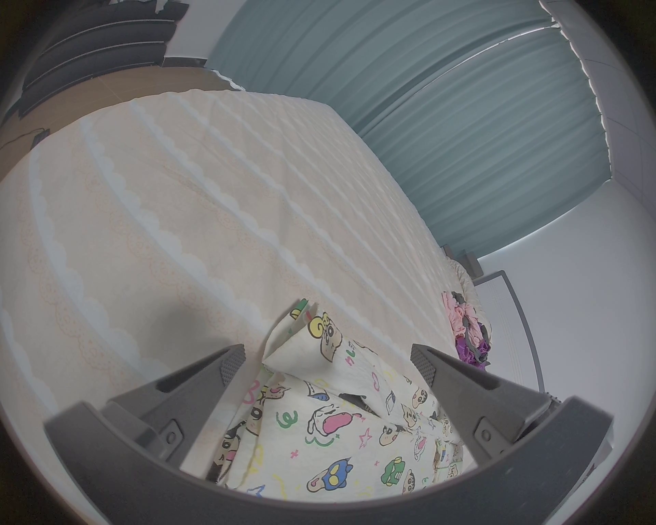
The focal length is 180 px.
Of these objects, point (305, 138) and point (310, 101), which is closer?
point (305, 138)

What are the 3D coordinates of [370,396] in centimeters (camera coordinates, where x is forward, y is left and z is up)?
(13.9, -4.0, -12.5)

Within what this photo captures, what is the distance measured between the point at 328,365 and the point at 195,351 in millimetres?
100

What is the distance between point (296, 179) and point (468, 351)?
34.31 inches

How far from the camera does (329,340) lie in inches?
5.70

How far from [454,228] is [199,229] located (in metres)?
1.96

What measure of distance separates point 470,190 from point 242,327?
1813 millimetres

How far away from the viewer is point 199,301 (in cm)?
11.5

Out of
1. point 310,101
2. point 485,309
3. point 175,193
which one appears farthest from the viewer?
point 485,309

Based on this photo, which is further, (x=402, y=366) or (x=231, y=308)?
(x=402, y=366)

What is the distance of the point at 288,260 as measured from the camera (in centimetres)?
19.4

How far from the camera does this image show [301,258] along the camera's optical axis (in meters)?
0.21

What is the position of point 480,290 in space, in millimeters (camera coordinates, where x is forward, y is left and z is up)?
(1417, -1521, -276)

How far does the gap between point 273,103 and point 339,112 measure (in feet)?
3.47

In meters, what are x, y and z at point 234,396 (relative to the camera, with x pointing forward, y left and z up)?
(0.100, 0.067, -0.097)

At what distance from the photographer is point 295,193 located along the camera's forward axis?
0.25 metres

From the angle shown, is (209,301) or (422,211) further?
(422,211)

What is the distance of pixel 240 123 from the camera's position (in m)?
0.24

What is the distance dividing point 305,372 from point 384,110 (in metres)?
1.54

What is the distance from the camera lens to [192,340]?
100 millimetres

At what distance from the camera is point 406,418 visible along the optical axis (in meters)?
0.19

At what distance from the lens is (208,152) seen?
0.17m

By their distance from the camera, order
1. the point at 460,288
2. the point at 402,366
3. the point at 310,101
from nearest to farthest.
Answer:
the point at 402,366, the point at 310,101, the point at 460,288
